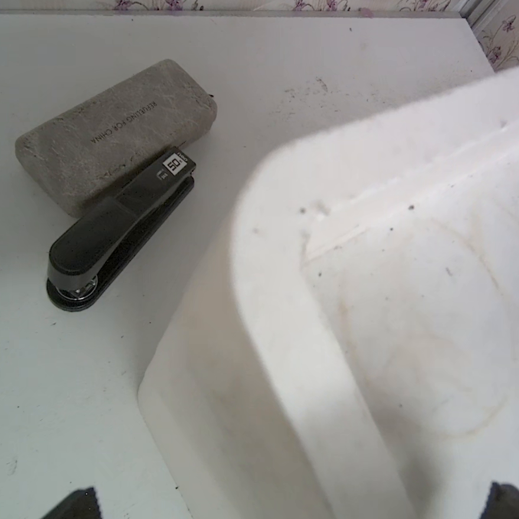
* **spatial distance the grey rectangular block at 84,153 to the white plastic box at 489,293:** 12.0 in
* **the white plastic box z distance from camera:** 5.4 in
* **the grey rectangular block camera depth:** 12.2 in
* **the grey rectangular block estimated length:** 6.3 in
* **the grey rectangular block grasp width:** 2.7 in
